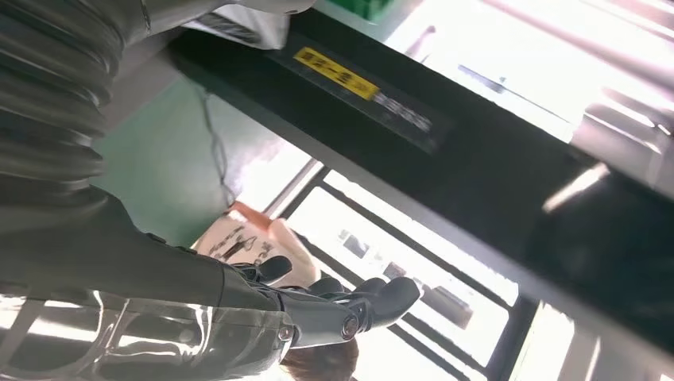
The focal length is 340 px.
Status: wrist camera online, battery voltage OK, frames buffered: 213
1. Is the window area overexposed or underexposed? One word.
Overexposed
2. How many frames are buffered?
There are 213 frames buffered.
3. For the log: distance between point [550, 351] and point [212, 205] in mm? Number only.
2562
4. need distance point [512, 194] to point [491, 289]
(Unit: mm) Number only.
2541
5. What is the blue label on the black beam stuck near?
The label is yellow, not blue.
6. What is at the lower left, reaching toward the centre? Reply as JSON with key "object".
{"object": "robotic hand"}
7. What's the as-the-crow-flies distance from point [373, 180] to the point at [477, 167] in mm? Number only.
99
8. Does the point at [477, 167] or point [491, 289] sit farther from the camera?
point [491, 289]
